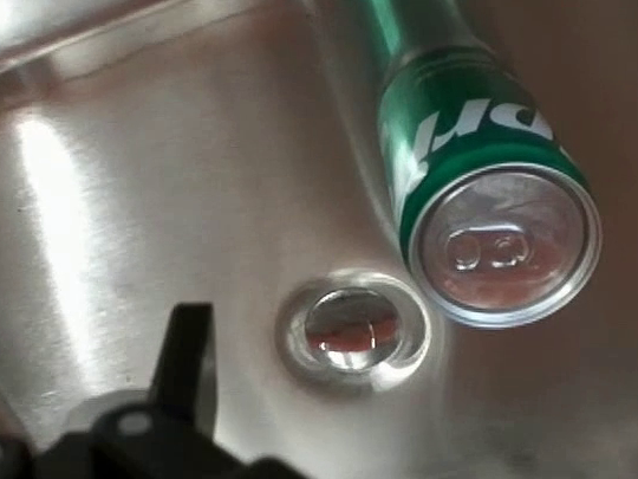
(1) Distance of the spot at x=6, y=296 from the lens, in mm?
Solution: The camera is separated from the spot at x=6, y=296 by 365 millimetres.
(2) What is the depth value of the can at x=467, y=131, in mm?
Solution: The camera is separated from the can at x=467, y=131 by 268 millimetres.
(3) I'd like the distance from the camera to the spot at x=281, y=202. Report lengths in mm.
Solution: Measured from the camera, the spot at x=281, y=202 is 348 millimetres away.
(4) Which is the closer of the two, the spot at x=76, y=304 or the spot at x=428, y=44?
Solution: Between the spot at x=76, y=304 and the spot at x=428, y=44, the one that comes first in depth is the spot at x=428, y=44.
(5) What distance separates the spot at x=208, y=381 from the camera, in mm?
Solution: The camera sees the spot at x=208, y=381 at a depth of 143 millimetres.
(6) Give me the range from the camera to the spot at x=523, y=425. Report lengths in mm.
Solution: From the lens, the spot at x=523, y=425 is about 399 millimetres away.
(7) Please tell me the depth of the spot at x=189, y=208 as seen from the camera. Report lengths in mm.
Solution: The distance from the camera to the spot at x=189, y=208 is 349 millimetres.
